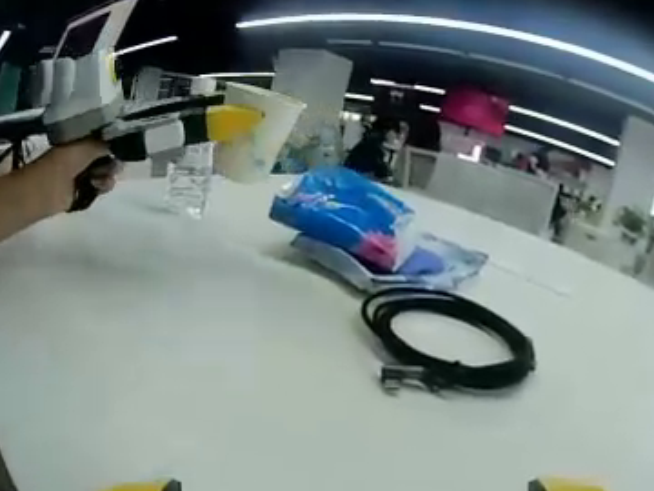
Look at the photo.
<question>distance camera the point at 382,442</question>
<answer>Looks like 16.5 cm.</answer>
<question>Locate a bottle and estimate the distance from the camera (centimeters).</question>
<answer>189,180, 47.8 cm</answer>
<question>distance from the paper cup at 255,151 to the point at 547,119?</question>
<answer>Approximately 553.8 cm.</answer>
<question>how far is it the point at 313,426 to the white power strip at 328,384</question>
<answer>The camera can't see the white power strip from here.</answer>
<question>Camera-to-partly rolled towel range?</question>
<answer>I'd need a view that shows the partly rolled towel, and this one doesn't.</answer>
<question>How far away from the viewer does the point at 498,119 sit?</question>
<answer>The depth is 320.8 cm.</answer>
